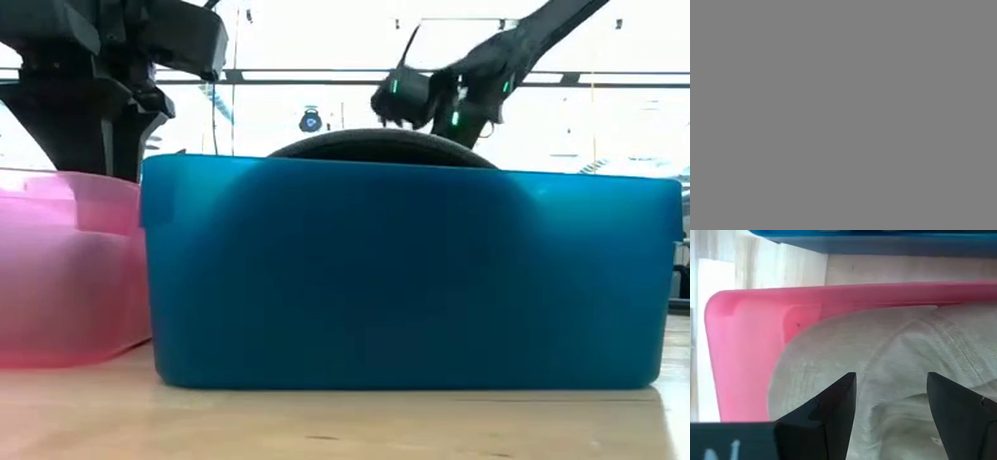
1. What's the approach-axis offset to the pink bin located at column 738, row 345 from the fingertips?
1.9 inches
2. The pink bin located at column 738, row 345, relative to the gripper: left side or right side?
Left
